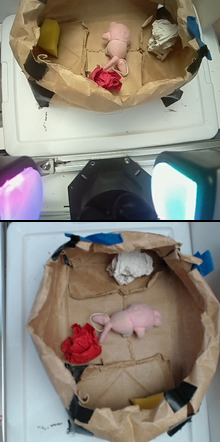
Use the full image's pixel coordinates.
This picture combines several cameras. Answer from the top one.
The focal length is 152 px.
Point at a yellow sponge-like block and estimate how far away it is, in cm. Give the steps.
Pixel: (49, 31)
Edges: (47, 52), (50, 19)
Apparent span = √((50 − 47)² + (52 − 19)²) = 33 px
True span ≈ 5.9 cm
Distance from the camera = focal length × true span ÷ apparent span = 152 × 5.9 ÷ 33 = 27.2 cm
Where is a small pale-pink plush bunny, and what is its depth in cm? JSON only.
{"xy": [117, 43], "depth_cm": 24.9}
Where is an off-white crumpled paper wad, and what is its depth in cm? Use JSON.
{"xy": [162, 36], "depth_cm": 23.8}
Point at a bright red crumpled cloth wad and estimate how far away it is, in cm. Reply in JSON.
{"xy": [107, 78], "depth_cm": 23.7}
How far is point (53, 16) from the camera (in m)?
0.280
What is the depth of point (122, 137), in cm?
27.0
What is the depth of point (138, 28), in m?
0.285
